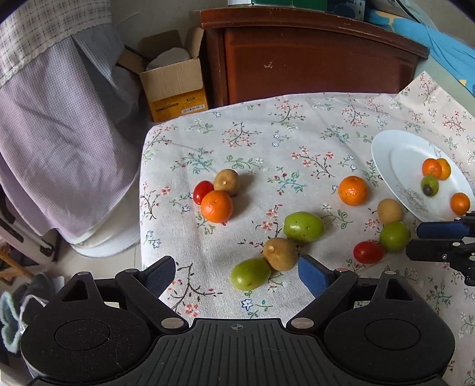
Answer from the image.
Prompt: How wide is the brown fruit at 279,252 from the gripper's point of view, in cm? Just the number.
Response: 2.4

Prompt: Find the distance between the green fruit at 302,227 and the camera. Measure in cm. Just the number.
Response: 17.9

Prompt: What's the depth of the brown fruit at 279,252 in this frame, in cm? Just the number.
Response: 16.4

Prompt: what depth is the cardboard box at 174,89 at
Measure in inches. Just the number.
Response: 15.6

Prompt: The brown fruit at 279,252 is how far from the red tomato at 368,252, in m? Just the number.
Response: 0.083

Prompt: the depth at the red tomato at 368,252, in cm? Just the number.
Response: 16.8

